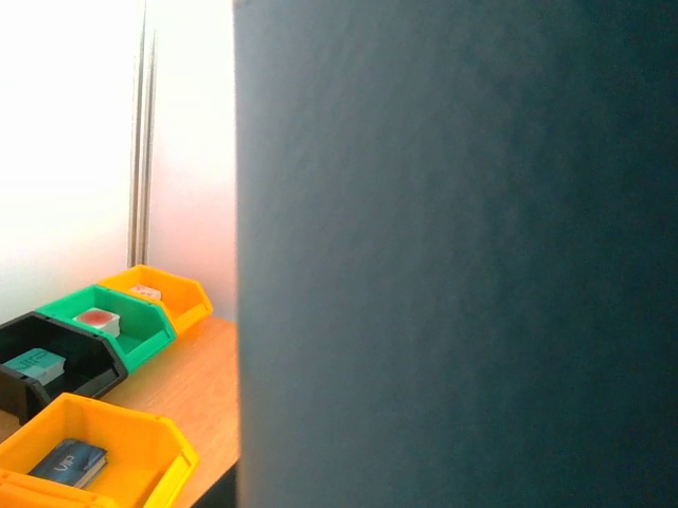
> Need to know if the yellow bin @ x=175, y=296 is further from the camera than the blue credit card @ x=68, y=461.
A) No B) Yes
B)
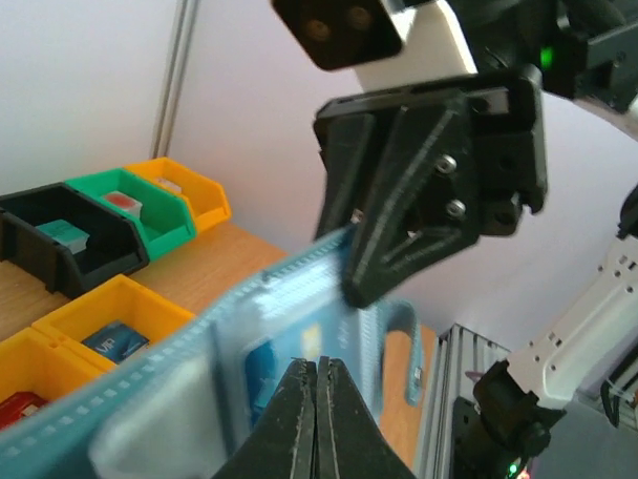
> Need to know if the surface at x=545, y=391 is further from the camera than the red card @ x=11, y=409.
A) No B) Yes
B)
